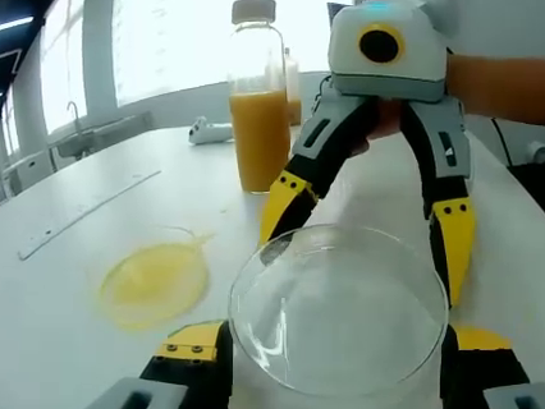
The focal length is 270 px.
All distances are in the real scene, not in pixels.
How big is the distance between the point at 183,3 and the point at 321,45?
3.091 ft

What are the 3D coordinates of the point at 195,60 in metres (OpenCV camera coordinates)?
(-0.482, -0.811, 1.365)

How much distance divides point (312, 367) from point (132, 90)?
6.854 ft

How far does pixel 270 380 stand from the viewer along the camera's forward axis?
0.372 ft

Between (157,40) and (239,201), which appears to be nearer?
(239,201)

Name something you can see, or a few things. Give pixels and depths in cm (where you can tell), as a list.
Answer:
- bottle (257, 105): 27.7 cm
- dish (151, 281): 19.6 cm
- lid (338, 311): 14.1 cm
- white table (27, 336)

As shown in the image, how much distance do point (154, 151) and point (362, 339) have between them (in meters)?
0.632

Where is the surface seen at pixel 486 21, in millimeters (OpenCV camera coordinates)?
(770, -742, 617)

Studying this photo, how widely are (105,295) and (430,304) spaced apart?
236 mm

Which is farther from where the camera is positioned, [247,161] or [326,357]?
[247,161]

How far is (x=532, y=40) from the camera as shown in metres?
0.519

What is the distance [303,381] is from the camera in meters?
0.110

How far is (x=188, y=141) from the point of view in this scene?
2.183 ft

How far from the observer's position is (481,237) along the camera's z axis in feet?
0.574

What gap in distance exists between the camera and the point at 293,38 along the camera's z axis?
1098 mm

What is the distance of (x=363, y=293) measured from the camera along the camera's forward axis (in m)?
0.146

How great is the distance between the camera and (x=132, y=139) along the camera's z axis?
2.897 feet

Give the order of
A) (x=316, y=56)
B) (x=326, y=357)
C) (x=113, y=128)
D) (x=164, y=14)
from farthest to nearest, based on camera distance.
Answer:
(x=113, y=128) → (x=164, y=14) → (x=316, y=56) → (x=326, y=357)
